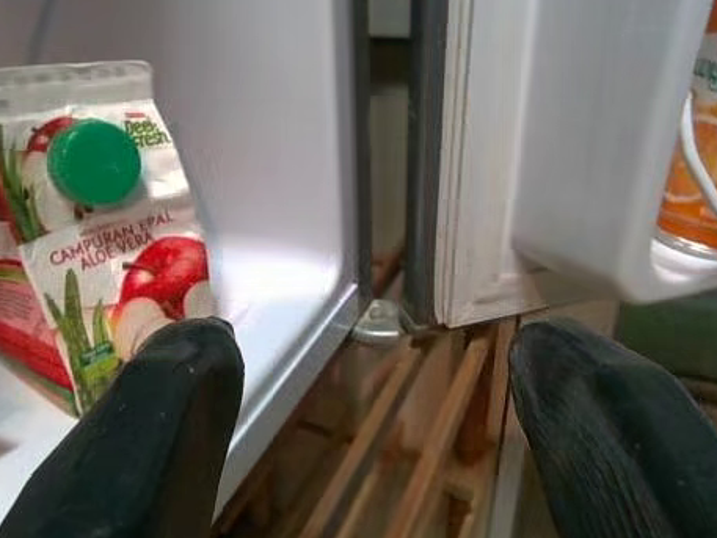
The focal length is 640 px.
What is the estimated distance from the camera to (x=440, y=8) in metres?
0.251

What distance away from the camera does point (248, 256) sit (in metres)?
0.336

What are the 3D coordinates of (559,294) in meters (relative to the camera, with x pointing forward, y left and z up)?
(0.319, -0.098, -0.013)

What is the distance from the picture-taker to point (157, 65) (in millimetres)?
306

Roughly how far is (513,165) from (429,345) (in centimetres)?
11.9

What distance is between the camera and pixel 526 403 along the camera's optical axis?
9.9 cm

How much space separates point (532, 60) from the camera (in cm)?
25.5

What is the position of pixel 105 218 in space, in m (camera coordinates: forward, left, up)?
(0.235, 0.094, 0.019)

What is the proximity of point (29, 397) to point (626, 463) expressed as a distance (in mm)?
242

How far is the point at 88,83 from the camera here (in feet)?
0.750

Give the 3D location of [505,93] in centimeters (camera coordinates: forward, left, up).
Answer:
(26.5, -6.0, 7.2)

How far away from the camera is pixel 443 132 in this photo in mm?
277

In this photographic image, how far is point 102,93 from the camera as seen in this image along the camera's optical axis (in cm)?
23.3

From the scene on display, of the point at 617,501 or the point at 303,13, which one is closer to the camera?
the point at 617,501

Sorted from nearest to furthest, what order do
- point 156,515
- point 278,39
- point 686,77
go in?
point 156,515
point 686,77
point 278,39

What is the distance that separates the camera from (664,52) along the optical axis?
20.9 centimetres

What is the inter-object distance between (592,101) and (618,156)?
0.073 feet

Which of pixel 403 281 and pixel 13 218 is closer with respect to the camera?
pixel 13 218

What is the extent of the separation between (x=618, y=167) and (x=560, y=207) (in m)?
0.033

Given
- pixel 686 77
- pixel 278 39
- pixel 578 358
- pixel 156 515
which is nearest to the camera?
pixel 156 515

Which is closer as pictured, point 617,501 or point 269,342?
point 617,501

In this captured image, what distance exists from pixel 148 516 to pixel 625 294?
0.242 m

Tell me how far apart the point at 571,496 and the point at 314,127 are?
0.237 metres
